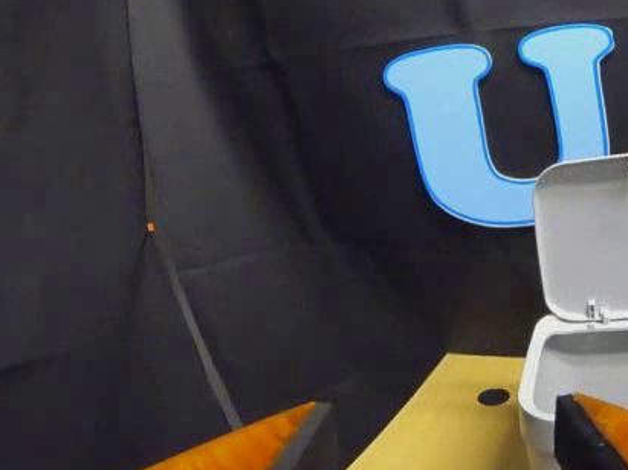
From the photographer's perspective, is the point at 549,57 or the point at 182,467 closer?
the point at 182,467

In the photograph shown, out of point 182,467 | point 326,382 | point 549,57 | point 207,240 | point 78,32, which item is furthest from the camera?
point 326,382

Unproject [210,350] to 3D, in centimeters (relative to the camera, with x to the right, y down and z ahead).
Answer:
(-21.6, 26.2, 94.8)

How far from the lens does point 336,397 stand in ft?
3.437

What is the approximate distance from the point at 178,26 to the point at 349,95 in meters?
0.352

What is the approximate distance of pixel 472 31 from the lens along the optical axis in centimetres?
59.6

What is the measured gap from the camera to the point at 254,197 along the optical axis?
0.887m

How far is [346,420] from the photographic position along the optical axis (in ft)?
3.380

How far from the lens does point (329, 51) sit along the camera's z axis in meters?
0.718

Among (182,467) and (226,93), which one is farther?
(226,93)

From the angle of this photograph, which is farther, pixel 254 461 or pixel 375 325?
pixel 375 325

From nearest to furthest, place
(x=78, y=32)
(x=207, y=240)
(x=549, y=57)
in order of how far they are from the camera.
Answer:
(x=549, y=57)
(x=78, y=32)
(x=207, y=240)

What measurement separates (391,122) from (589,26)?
33.6 cm

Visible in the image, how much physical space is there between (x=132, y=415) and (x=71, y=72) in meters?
0.680

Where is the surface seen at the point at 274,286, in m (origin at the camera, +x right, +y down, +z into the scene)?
(-0.080, 0.113, 0.945)

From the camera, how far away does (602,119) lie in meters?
0.555

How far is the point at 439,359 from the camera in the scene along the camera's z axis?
0.957 m

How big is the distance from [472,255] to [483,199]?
130 mm

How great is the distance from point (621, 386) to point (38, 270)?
2.787 feet

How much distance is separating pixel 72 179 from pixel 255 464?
2.496 ft

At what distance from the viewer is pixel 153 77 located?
0.798m

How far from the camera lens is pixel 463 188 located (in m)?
0.703

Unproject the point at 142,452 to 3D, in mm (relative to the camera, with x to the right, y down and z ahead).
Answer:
(-356, 479, 826)
